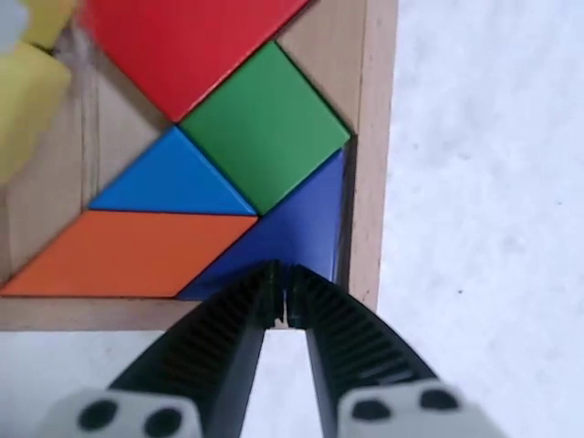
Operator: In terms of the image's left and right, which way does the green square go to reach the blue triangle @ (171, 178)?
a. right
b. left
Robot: b
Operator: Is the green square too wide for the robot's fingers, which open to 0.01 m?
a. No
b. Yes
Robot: b
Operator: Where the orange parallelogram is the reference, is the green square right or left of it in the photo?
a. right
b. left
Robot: a
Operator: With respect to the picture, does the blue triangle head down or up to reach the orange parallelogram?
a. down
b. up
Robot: a
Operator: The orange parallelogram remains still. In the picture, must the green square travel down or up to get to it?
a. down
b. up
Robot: a
